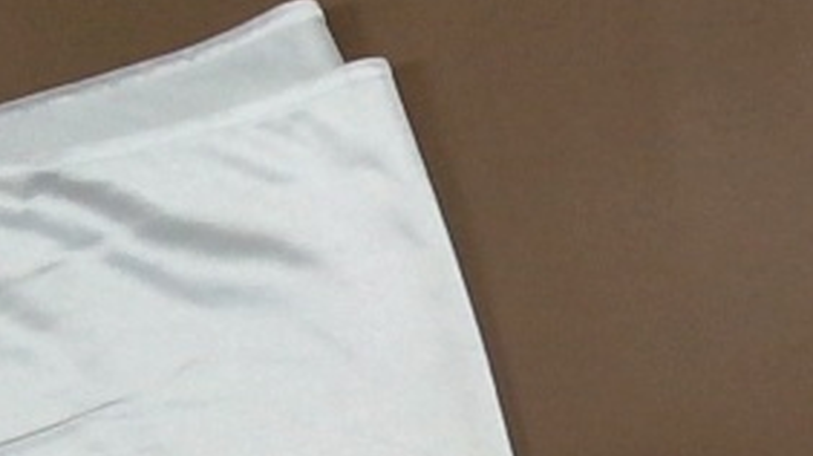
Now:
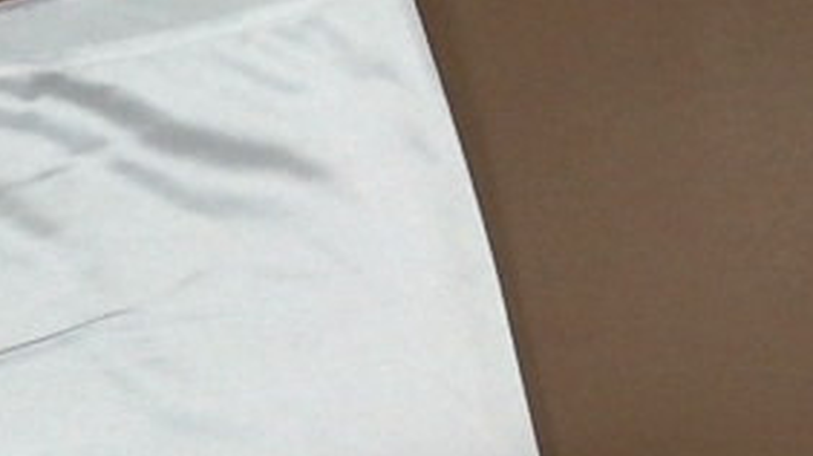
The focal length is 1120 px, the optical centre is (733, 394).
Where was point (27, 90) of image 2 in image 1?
[24, 190]
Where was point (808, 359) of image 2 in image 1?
[791, 424]
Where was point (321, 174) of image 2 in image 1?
[312, 261]
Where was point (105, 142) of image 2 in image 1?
[100, 237]
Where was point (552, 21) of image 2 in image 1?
[531, 107]
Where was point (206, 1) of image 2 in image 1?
[195, 98]
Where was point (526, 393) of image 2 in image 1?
out of view
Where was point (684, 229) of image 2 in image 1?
[666, 302]
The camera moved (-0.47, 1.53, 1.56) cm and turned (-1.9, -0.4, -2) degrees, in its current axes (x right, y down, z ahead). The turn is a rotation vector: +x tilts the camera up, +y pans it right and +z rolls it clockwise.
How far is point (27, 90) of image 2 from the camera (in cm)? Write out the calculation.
In image 1: (24, 190)
Lens distortion: too large to triangulate
Depth by eye ≈ 56.2 cm
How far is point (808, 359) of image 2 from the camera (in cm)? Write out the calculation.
In image 1: (791, 424)
Lens distortion: small
With the camera's turn undone = (791, 424) rotated by (1.9, 0.4, 2) degrees = (798, 389)
Parallax in y = 389 − 359 = 30 px
Pixels from centre = 389 − 394 = -5 px
Depth = (focal length × move down − pixels from centre × move ahead) ÷ parallax = (1120 × 1.53 − (-5) × 1.56) ÷ 30 = (1713.6 − (-7.8)) ÷ 30 = 1721.4 ÷ 30 = 57.4 cm
